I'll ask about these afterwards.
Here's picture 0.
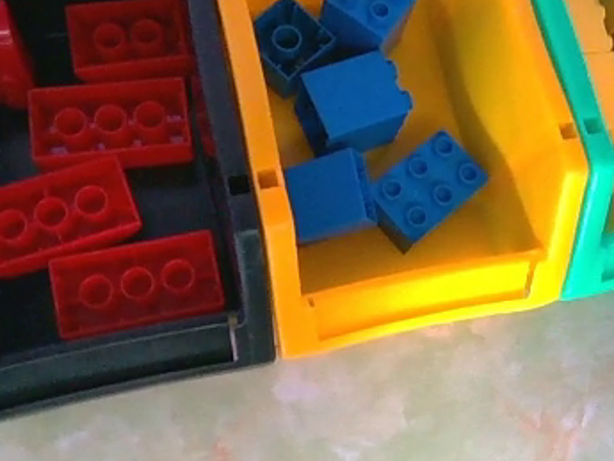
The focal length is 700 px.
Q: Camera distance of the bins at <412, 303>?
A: The camera is 273 mm from the bins at <412, 303>.
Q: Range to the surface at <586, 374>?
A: Approximately 313 mm.
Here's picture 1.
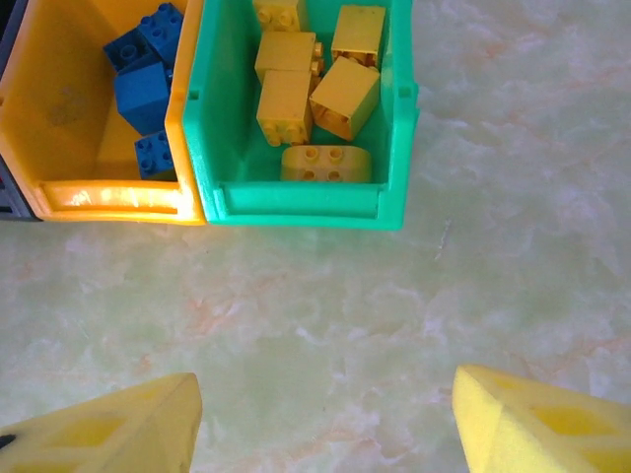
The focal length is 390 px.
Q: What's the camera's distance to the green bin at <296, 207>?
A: 228 mm.
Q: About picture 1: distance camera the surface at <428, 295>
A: It's roughly 240 mm from the lens.
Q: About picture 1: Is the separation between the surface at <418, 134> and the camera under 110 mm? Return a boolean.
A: false
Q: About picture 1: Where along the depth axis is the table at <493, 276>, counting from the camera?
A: About 238 mm from the camera.
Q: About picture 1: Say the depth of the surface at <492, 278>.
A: It's 238 mm away.
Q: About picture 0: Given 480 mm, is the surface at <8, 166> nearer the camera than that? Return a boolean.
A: true
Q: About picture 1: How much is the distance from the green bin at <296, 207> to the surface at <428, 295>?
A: 99 mm
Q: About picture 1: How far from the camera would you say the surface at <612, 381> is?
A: About 214 mm from the camera.
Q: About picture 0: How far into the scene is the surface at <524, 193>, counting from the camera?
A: Roughly 284 mm.
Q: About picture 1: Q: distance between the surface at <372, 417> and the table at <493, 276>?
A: They're about 113 mm apart.
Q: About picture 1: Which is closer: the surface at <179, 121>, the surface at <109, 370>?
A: the surface at <179, 121>
